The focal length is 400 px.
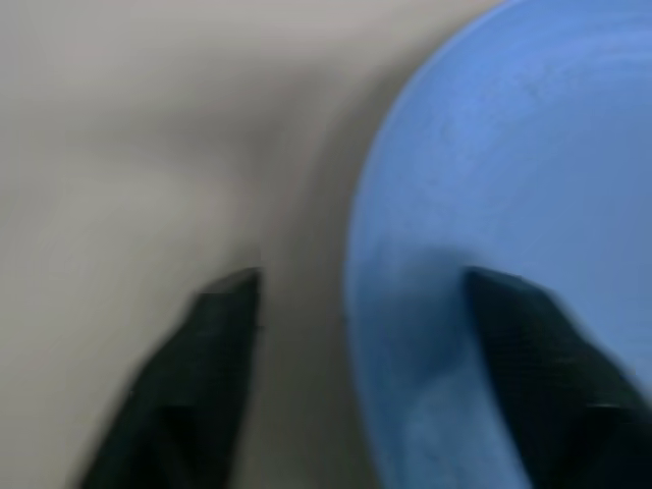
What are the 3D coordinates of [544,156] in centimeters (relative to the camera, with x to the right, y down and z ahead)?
(6.5, -2.7, 12.0)

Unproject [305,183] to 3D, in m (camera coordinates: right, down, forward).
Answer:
(-0.005, -0.016, 0.104)

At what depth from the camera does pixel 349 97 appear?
108 mm

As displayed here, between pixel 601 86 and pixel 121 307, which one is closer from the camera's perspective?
pixel 121 307

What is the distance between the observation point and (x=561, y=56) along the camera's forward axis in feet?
0.405

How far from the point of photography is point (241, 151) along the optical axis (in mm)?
106

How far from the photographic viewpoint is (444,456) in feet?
0.278

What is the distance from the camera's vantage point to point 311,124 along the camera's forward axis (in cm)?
10.7

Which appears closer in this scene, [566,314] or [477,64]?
[566,314]

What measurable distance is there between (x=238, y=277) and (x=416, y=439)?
0.052 meters

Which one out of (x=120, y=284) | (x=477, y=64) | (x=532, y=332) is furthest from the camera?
(x=477, y=64)

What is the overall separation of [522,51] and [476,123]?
2.8cm

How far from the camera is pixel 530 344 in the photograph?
0.235 ft

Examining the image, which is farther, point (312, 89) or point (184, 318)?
point (312, 89)

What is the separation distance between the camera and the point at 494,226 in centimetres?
11.2

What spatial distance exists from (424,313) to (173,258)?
0.062 m

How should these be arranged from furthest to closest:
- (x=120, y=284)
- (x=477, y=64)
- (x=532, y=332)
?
(x=477, y=64)
(x=120, y=284)
(x=532, y=332)

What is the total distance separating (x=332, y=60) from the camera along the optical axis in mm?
114

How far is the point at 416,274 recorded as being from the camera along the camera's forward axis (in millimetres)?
103

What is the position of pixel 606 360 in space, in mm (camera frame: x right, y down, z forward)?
(47, 19, 67)

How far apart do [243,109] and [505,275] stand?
80mm

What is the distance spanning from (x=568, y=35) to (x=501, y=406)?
0.115 m
